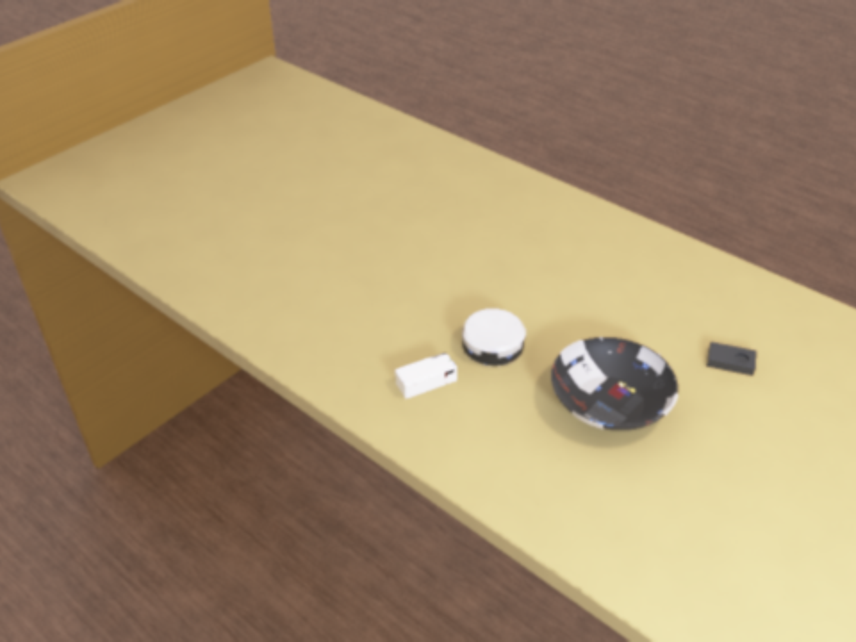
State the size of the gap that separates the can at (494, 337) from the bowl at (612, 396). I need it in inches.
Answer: 2.3
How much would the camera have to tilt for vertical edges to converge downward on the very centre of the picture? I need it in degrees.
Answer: 48
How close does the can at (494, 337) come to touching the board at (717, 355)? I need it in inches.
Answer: 9.6
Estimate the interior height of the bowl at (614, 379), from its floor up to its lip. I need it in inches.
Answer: 1.5
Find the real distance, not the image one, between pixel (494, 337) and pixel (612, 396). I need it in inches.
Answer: 6.7
